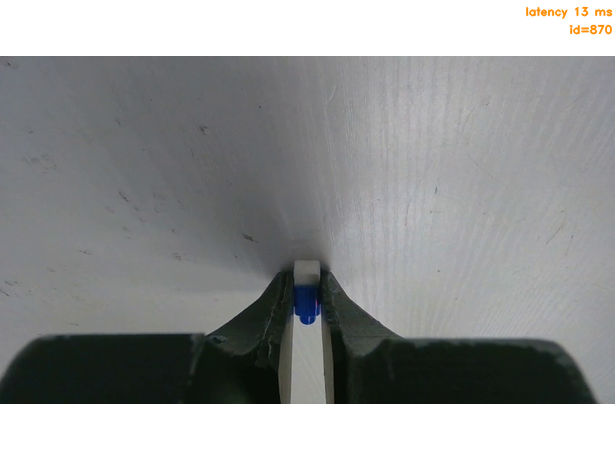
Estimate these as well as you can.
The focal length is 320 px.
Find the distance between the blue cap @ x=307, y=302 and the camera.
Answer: Approx. 5.5 inches
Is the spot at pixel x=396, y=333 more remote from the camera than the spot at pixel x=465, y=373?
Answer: Yes
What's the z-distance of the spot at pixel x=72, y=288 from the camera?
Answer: Approx. 6.2 inches
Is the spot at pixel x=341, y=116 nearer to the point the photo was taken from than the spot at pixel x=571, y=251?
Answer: Yes
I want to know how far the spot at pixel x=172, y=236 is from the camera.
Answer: Approx. 5.2 inches
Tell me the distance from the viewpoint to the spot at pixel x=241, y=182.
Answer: Approx. 4.4 inches
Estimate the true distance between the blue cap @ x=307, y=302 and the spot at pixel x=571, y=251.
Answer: Approx. 4.8 inches
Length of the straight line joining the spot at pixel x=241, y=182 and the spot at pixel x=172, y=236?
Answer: Approx. 1.7 inches
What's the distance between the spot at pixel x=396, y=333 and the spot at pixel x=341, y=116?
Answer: Approx. 2.5 inches
